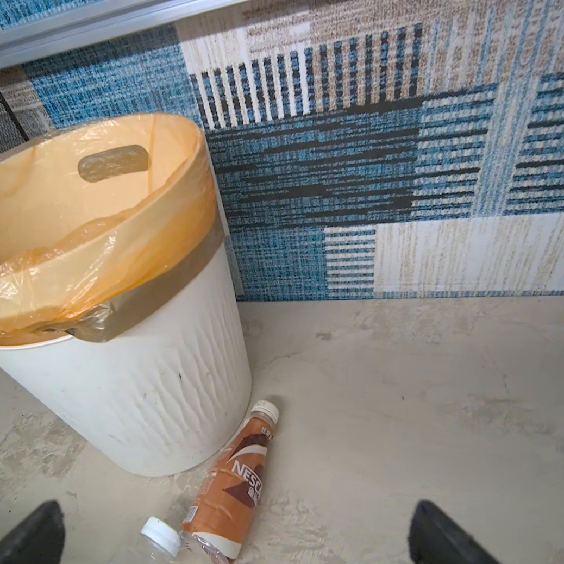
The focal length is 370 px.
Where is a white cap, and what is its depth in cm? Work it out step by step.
Position in the image: (158, 531)
Edge pixels: (146, 523), (179, 547)
Apparent size = sqrt((179 - 146)^2 + (547 - 523)^2) = 41 px
True size ≈ 3.8 cm
Depth = focal length * true size / apparent size = 370 * 3.8 / 41 = 34.3 cm
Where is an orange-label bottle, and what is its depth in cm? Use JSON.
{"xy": [220, 514], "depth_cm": 33.1}
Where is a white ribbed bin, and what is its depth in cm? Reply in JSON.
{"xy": [151, 392], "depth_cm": 31.9}
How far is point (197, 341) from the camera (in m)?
0.321
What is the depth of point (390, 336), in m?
0.493
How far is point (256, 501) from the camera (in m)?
0.360
